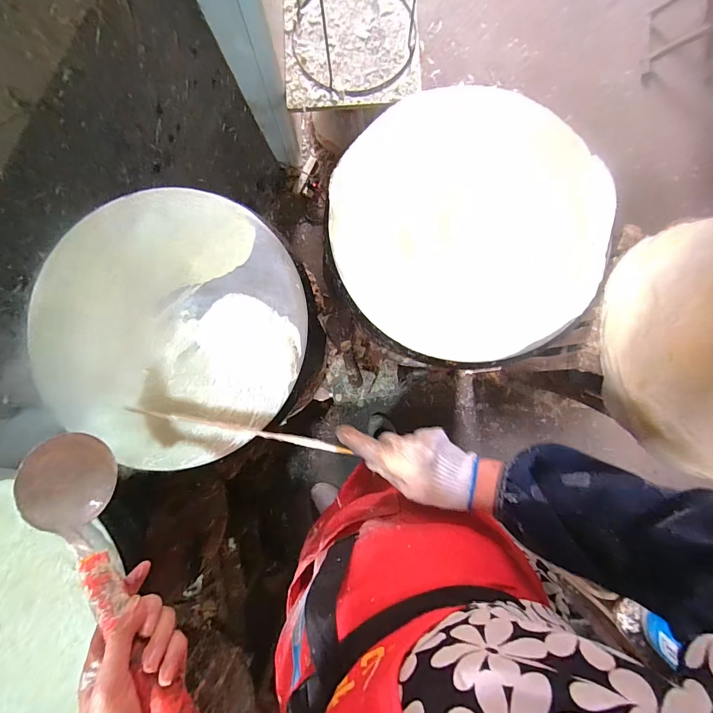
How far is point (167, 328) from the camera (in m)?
0.468
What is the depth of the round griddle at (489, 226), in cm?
48.1
